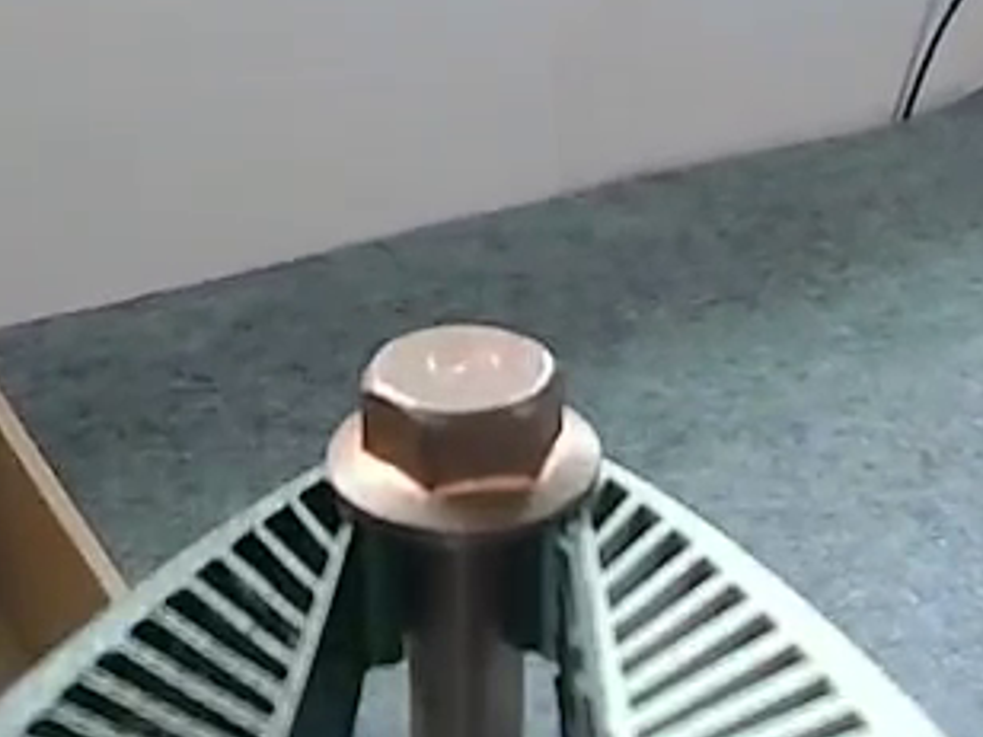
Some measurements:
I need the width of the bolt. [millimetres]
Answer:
16 millimeters.
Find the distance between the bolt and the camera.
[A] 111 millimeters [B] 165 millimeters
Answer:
[A] 111 millimeters
